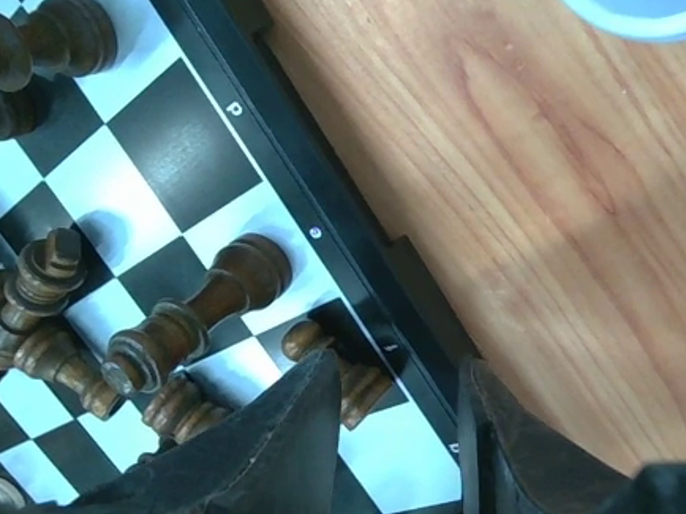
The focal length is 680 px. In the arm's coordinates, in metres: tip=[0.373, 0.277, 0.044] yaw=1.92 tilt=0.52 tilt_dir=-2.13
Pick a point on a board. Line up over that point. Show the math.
Board: at (176, 158)
Where the gripper would land: (414, 341)
Gap right in the picture: about -0.059 m
Gap up in the picture: about 0.039 m
Picture right, in the arm's axes = (cos(yaw), sin(yaw)) = (cos(1.92), sin(1.92)) = (-0.342, 0.940)
Picture up, in the arm's axes = (-sin(yaw), cos(yaw)) = (-0.940, -0.342)
Move = gap right * picture right + gap up * picture up = -0.059 * (-0.342, 0.940) + 0.039 * (-0.940, -0.342) = (-0.016, -0.069) m
Target = tip + move = (0.373, 0.277) + (-0.016, -0.069) = (0.357, 0.208) m
Distance to move = sqrt((-0.016)^2 + (-0.069)^2) = 0.071 m
Lined up before the move (within 0.02 m)? 0.071 >= 0.02, so no
